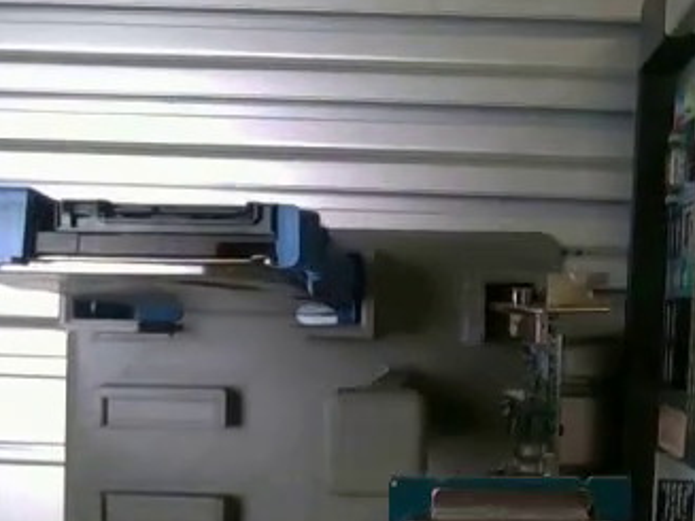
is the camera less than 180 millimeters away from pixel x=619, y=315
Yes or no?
No.
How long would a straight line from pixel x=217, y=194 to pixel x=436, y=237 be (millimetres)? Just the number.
101
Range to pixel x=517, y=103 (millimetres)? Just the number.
375
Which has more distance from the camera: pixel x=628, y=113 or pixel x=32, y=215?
pixel x=628, y=113
